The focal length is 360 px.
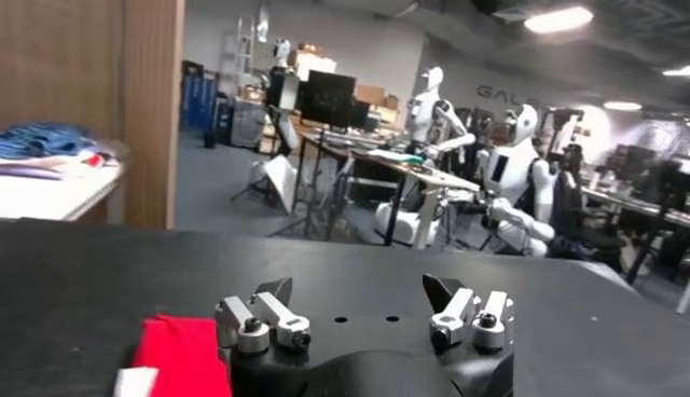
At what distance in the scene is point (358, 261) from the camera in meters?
0.64

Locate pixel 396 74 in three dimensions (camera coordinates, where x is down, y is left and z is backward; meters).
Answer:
(-2.476, -1.007, -7.049)

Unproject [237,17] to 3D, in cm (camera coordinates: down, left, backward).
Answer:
(-341.6, 203.3, -663.1)

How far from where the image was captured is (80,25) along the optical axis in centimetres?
110.8

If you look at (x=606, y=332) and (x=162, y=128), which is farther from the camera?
(x=162, y=128)

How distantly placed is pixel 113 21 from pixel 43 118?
1.271ft

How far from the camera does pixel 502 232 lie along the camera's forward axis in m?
2.07

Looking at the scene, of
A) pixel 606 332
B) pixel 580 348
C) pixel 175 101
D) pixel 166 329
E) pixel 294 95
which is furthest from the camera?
pixel 294 95

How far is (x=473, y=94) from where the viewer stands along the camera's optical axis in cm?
686.8

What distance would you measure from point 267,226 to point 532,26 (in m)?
6.28

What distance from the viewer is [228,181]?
3885mm

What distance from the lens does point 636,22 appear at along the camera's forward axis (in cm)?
580.1

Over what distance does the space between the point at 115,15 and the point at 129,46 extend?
0.388 feet

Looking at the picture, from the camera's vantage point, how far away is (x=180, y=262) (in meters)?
0.51

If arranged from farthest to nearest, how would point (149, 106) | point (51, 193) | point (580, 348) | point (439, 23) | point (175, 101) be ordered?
point (439, 23)
point (149, 106)
point (175, 101)
point (51, 193)
point (580, 348)

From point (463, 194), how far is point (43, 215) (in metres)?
2.05

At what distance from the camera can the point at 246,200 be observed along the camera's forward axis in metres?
3.40

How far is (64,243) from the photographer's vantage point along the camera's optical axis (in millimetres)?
492

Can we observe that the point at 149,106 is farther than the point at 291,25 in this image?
No

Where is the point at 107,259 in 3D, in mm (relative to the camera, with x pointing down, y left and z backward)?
(81, 324, -477)

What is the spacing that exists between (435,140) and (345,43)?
187.27 inches

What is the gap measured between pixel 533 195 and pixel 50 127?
2.06 meters

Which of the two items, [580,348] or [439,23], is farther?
[439,23]
